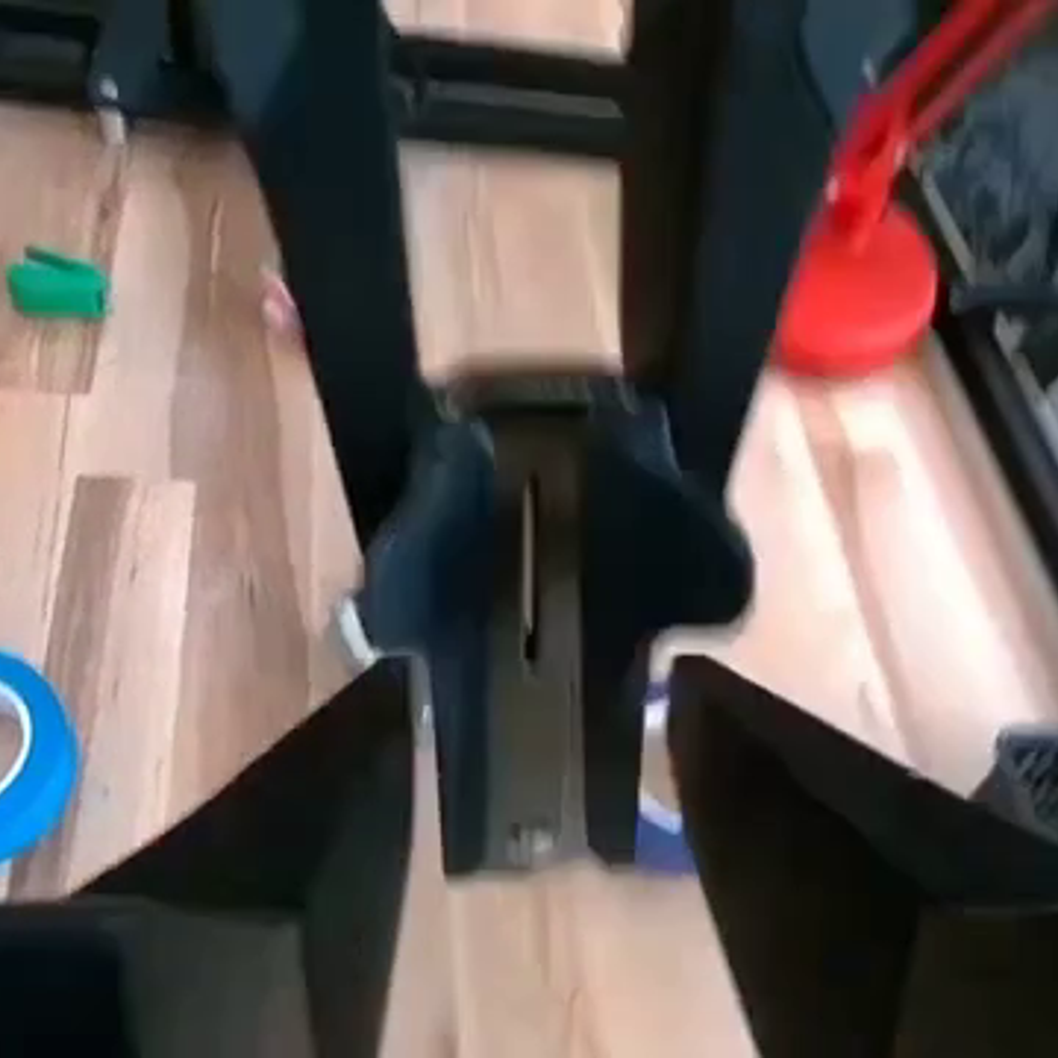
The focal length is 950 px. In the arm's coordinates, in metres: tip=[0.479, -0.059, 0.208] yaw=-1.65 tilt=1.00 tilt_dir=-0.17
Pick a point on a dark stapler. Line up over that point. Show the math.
Dark stapler: at (530, 683)
Spot straight below the gripper: (560, 689)
Gap right in the image ≈ -0.006 m
Gap up in the image ≈ -0.008 m
Image right, in the arm's axes = (cos(yaw), sin(yaw)) = (cos(-1.65), sin(-1.65)) = (-0.079, -0.997)
Image up, in the arm's axes = (-sin(yaw), cos(yaw)) = (0.997, -0.079)
Move = gap right × image right + gap up × image up = -0.006 × (-0.079, -0.997) + (-0.008) × (0.997, -0.079) = (-0.008, 0.007) m
New position = tip + move = (0.479, -0.059) + (-0.008, 0.007) = (0.471, -0.052) m
Distance to move = √((-0.008)² + 0.007²) = 0.011 m
Lined up to begin with (within 0.02 m)? 0.011 < 0.02, so yes
